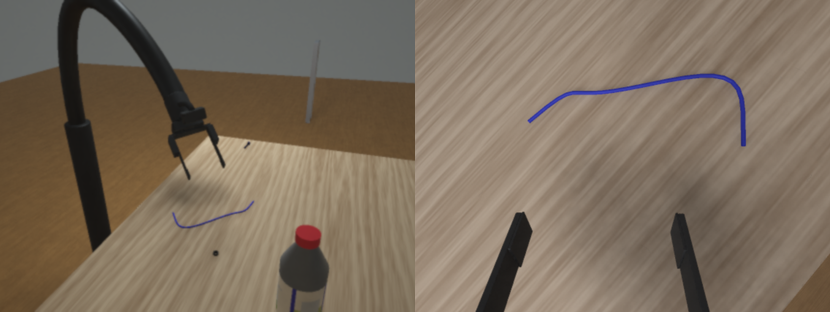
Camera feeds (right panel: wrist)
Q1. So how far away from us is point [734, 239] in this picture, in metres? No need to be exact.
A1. 0.17 metres

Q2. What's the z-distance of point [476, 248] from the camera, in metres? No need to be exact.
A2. 0.19 metres

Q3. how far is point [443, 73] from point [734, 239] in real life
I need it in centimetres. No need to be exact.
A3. 31 centimetres

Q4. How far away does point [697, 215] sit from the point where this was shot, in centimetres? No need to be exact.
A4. 17 centimetres

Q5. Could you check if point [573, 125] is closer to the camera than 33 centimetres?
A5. yes

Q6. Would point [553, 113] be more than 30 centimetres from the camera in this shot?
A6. no

